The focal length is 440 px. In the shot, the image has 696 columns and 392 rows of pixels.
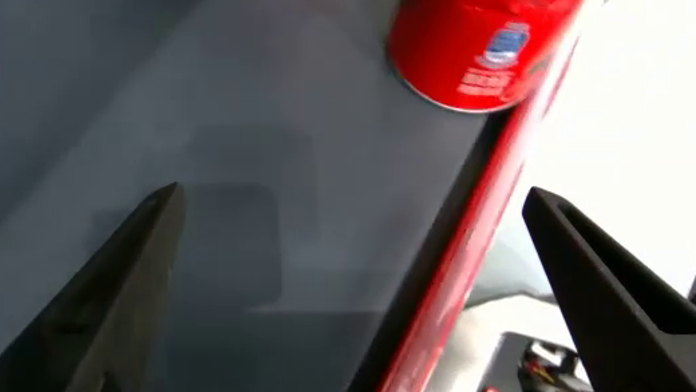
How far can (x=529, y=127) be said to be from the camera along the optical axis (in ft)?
0.58

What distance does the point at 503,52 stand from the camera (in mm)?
150

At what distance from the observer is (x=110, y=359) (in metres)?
0.08

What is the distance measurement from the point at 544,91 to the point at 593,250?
0.324 feet

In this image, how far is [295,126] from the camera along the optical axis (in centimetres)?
16.7

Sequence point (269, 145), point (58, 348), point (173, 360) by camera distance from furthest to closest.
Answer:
1. point (269, 145)
2. point (173, 360)
3. point (58, 348)

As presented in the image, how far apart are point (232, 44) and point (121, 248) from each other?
0.11 metres

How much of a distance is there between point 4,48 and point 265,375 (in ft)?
0.55

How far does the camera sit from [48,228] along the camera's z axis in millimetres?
146

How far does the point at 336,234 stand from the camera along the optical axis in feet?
0.50

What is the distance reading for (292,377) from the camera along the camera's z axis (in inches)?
5.25

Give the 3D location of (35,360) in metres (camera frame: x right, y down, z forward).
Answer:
(-0.051, 0.027, 0.067)

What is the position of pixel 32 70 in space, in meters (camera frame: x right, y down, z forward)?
(-0.126, -0.050, 0.170)

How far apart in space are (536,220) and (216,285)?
0.10 meters

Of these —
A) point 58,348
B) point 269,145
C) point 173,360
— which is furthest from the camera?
point 269,145

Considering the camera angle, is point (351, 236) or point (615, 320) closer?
point (615, 320)

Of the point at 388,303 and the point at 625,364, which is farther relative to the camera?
the point at 388,303

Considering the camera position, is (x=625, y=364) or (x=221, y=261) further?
(x=221, y=261)

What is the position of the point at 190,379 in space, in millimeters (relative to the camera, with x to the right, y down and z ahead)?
(-49, 57, 131)

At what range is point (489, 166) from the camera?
6.65 inches

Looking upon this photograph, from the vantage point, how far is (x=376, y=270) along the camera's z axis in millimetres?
148

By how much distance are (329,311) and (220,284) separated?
0.04 metres

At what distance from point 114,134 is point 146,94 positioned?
0.02 m
